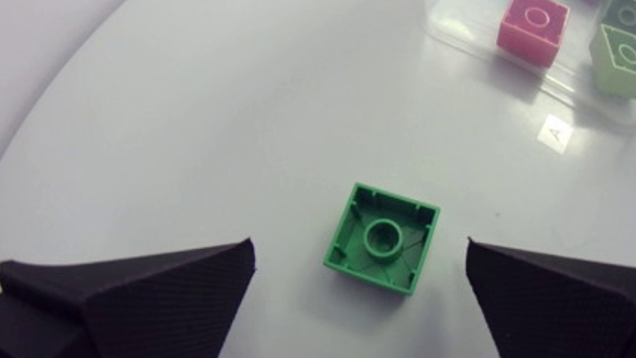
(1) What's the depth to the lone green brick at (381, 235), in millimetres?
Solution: roughly 119 mm
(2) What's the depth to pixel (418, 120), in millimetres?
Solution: roughly 152 mm
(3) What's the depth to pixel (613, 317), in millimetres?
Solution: roughly 37 mm
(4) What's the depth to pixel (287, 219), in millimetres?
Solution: roughly 148 mm
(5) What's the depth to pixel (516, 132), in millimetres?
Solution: roughly 137 mm
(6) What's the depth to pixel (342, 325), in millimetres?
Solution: roughly 125 mm
